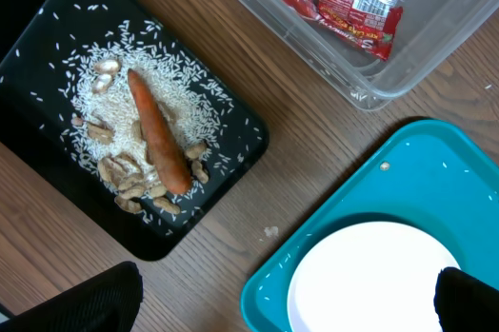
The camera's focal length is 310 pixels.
Robot: what's my move to the matte black tray at column 23, row 75 in my own frame, on all axes?
[1] right: 27.5 cm, up: 2.1 cm and forward: 25.5 cm
[2] left: 27.5 cm, down: 2.1 cm and forward: 25.5 cm
[3] right: 27.5 cm, down: 2.1 cm and forward: 25.5 cm
[4] left: 27.5 cm, up: 2.1 cm and forward: 25.5 cm
4
Please estimate how far the orange carrot stick lies ahead of the gripper tips along its pointing axis.
[1] 39.3 cm
[2] 20.5 cm
2
Left or right: which way must the jaws travel to line up with the orange carrot stick?
[1] left
[2] right
1
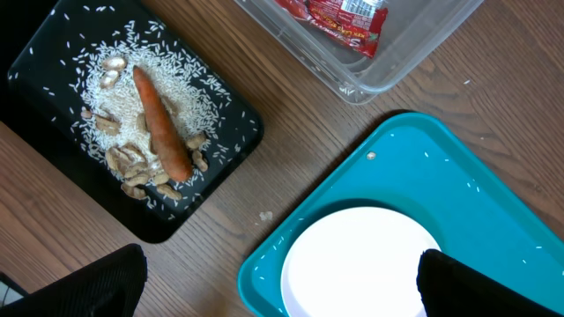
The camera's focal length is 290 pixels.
Please estimate how far the teal tray at column 426, row 180 lies ahead of the gripper tips along its pointing axis.
[1] 44.2 cm
[2] 20.5 cm
2
Left or right: which way must the jaws travel to line up with the orange carrot stick?
[1] right
[2] left
2
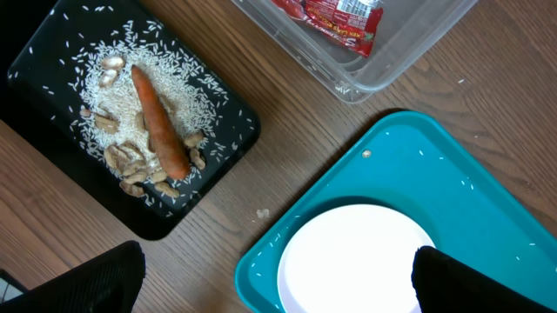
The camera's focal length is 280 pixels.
Please estimate how far the teal tray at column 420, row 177 lies ahead of the gripper tips along its pointing axis.
[1] 28.8 cm
[2] 20.5 cm
2
Left or right: which way must the jaws travel to line up with the teal tray?
[1] left
[2] right
2
